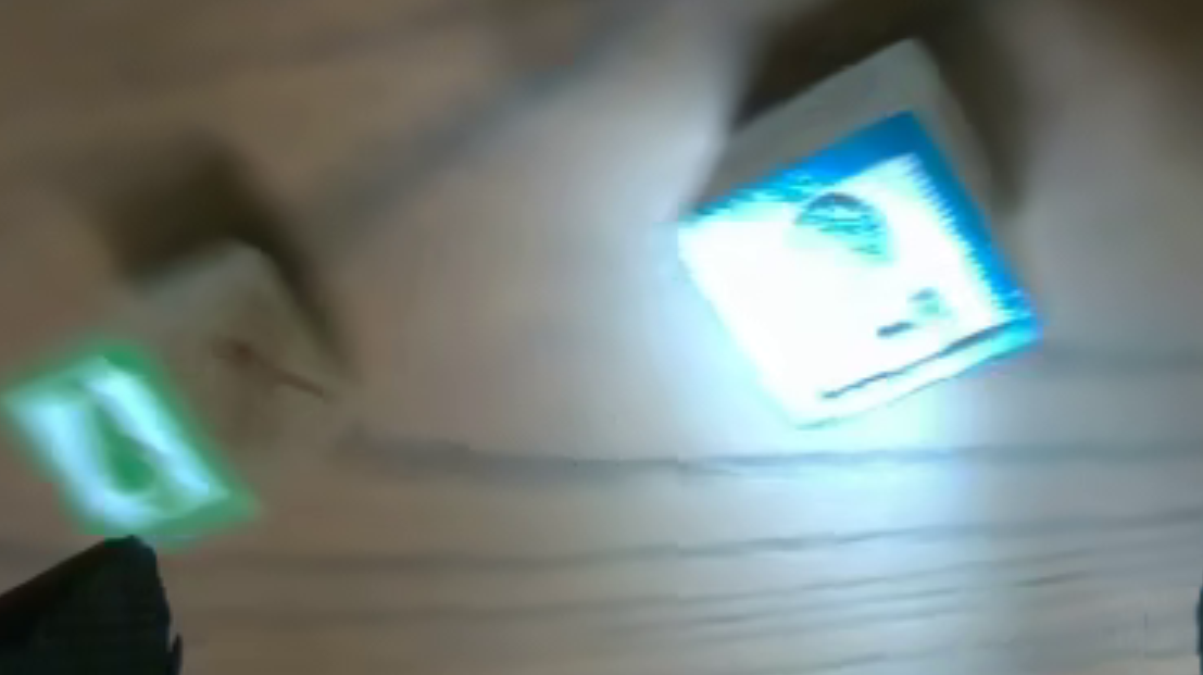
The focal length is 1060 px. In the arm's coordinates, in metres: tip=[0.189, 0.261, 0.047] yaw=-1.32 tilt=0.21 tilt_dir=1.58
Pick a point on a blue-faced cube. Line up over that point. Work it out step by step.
Blue-faced cube: pixel (859, 269)
Going straight down, the gripper lands at: (758, 322)
Error right in the picture ≈ 0.014 m
Error up in the picture ≈ 0.022 m
Picture right, in the arm's axes = (cos(yaw), sin(yaw)) = (cos(-1.32), sin(-1.32)) = (0.248, -0.969)
Picture up, in the arm's axes = (-sin(yaw), cos(yaw)) = (0.969, 0.248)
Move = error right × picture right + error up × picture up = 0.014 × (0.248, -0.969) + 0.022 × (0.969, 0.248) = (0.025, -0.008) m
Target = tip + move = (0.189, 0.261) + (0.025, -0.008) = (0.214, 0.253) m
Length of the move = √(0.025² + (-0.008)²) = 0.026 m
Lined up before the move (within 0.02 m)? 0.026 ≥ 0.02, so no
